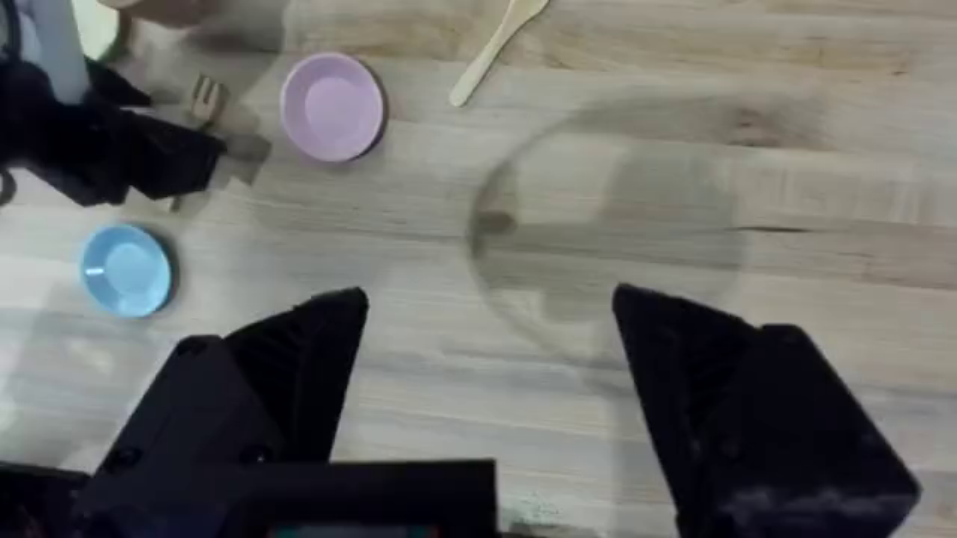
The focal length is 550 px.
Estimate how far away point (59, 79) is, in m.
0.283
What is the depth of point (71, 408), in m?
0.488
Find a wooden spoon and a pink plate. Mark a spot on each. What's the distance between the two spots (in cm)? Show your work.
Wooden spoon: at (476, 72), depth ~ 39.8 cm
Pink plate: at (334, 106), depth ~ 41.3 cm
Gap across the image ~ 10.9 cm
Depth gap = 41.3 - 39.8 = 1.5 cm
Distance = sqrt(gap across the image**2 + depth gap**2) = sqrt(10.9**2 + 1.5**2) = 11.0 cm
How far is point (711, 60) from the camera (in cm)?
38.5
